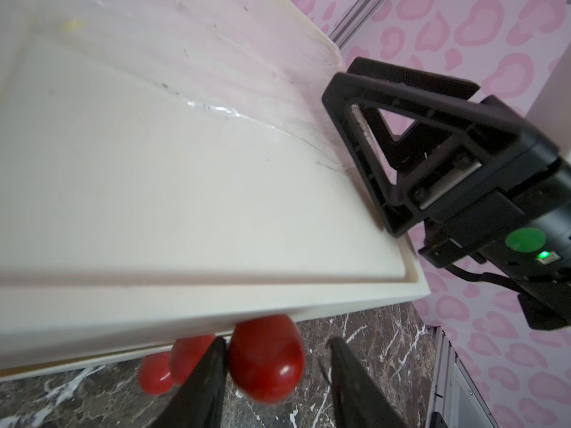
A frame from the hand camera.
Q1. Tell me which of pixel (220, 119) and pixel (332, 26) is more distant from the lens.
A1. Between pixel (220, 119) and pixel (332, 26), the more distant from the lens is pixel (332, 26).

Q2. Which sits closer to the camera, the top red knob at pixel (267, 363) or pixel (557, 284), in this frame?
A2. Of the top red knob at pixel (267, 363) and pixel (557, 284), the shallower in depth is the top red knob at pixel (267, 363).

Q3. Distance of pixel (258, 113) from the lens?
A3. As far as I can tell, pixel (258, 113) is 10.3 cm from the camera.

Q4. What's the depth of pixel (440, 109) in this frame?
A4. The depth of pixel (440, 109) is 10.2 cm.

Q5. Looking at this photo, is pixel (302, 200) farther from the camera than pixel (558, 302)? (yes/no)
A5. No.

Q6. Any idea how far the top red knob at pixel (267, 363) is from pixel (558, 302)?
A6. The distance separating the top red knob at pixel (267, 363) and pixel (558, 302) is roughly 17.6 cm.

